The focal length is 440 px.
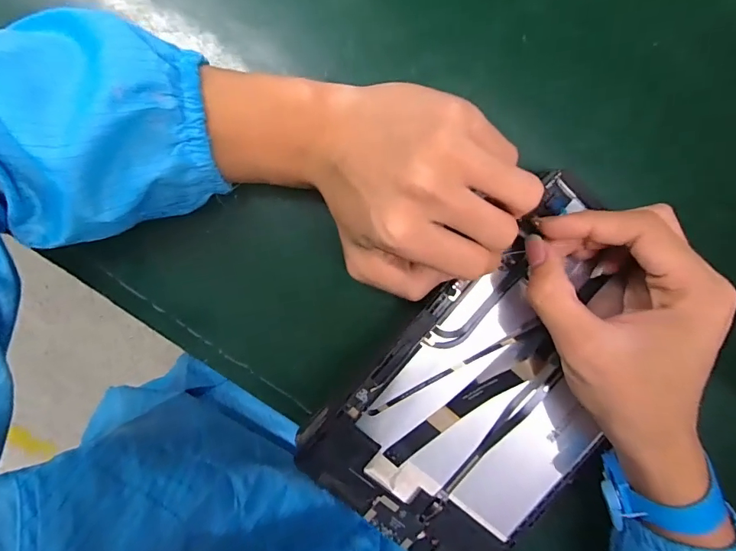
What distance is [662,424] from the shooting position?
0.23 meters

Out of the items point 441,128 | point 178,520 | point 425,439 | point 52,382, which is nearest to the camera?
point 441,128

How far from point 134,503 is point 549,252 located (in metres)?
0.24

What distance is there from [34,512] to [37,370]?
1.07 meters

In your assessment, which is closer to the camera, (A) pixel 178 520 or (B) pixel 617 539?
(A) pixel 178 520

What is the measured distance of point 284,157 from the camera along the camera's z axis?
241 millimetres

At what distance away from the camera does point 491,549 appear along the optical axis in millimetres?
291

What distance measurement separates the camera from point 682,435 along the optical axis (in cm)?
22.9

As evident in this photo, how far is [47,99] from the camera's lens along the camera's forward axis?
0.684ft

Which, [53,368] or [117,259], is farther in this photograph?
[53,368]

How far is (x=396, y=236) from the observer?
0.20 m

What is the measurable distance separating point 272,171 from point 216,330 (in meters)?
0.12

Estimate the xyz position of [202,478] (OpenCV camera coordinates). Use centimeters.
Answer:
(-9.2, 11.3, 25.0)

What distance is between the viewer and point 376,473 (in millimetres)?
284

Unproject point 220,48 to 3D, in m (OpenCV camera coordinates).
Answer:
(-0.176, -0.273, 0.534)

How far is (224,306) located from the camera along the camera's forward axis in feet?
0.97

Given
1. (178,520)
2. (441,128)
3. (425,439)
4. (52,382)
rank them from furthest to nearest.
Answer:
(52,382), (425,439), (178,520), (441,128)

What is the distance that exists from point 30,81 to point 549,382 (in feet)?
1.05

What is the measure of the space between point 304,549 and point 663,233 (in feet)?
0.92

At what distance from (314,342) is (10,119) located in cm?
19.5

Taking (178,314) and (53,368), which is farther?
(53,368)

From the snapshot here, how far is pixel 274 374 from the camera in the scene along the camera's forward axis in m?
0.30

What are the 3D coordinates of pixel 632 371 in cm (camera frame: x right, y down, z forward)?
(13.3, 4.8, 21.9)
